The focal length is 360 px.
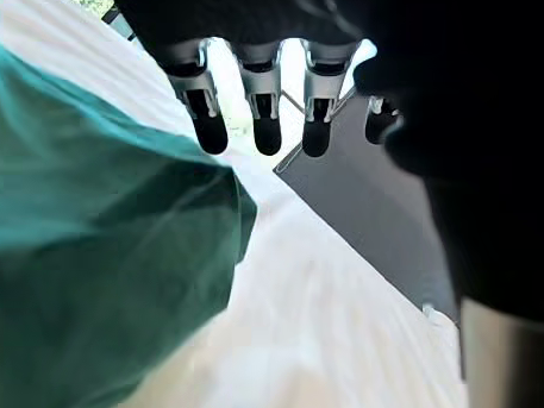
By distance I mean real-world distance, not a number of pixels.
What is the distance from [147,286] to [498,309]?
14.4cm

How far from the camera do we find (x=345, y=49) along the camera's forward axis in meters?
0.120

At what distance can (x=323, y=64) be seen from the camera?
137mm

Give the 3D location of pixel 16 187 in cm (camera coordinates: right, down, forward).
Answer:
(-11.0, -0.7, 15.8)

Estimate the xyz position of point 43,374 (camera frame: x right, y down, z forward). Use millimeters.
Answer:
(-74, 55, 122)

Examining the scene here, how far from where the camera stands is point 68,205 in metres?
0.169

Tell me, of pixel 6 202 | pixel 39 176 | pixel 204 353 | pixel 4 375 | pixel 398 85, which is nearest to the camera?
pixel 398 85

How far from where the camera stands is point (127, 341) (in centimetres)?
14.5

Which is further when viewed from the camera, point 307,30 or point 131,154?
point 131,154

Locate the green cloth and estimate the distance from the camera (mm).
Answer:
(32,282), 126 mm

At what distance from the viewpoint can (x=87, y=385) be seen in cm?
13.1

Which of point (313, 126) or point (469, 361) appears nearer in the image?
point (469, 361)

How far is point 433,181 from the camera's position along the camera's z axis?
6.3 cm

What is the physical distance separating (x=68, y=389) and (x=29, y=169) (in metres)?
0.105

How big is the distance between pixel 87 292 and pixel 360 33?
0.433 feet

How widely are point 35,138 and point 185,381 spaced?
14.7 centimetres

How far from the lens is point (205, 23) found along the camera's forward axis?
3.16 inches

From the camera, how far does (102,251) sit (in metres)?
0.158
